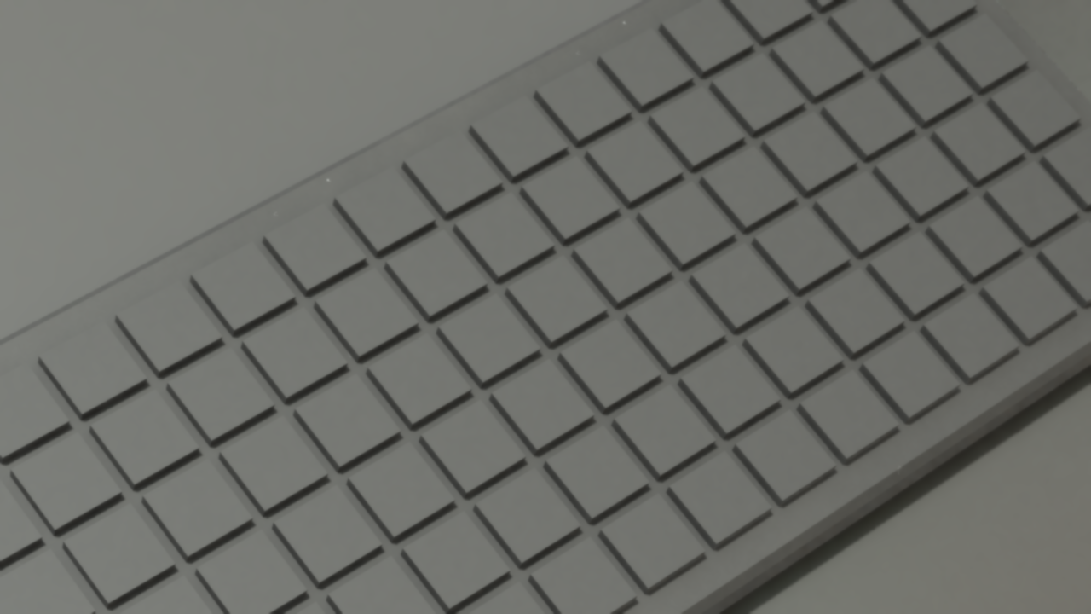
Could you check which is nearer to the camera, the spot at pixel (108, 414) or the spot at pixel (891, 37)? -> spot at pixel (108, 414)
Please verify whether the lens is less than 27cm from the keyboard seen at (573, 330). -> nope
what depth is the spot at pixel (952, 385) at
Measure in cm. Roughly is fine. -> 63
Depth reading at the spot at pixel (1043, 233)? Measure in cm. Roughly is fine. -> 66
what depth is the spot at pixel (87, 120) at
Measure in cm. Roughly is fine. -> 64
